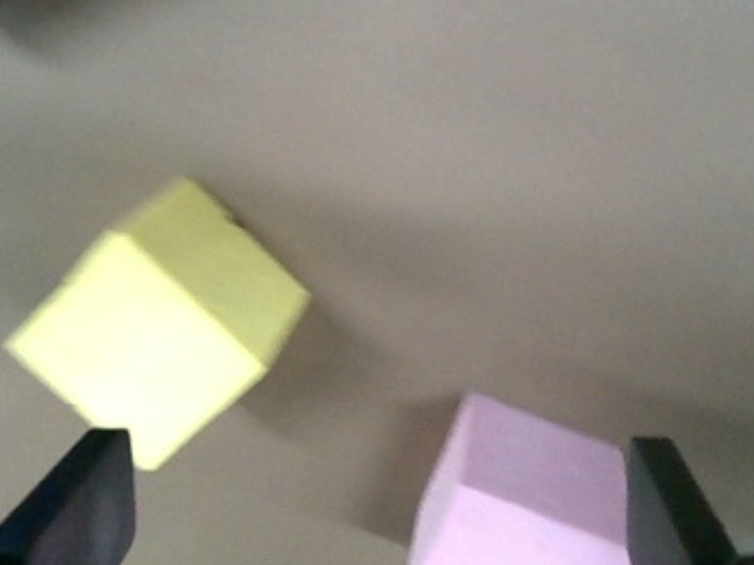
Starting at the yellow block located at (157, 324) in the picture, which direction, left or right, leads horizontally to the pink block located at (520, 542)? Right.
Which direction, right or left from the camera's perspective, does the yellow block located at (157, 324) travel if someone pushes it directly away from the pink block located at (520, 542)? Left.
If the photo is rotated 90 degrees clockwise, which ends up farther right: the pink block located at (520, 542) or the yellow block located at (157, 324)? The yellow block.
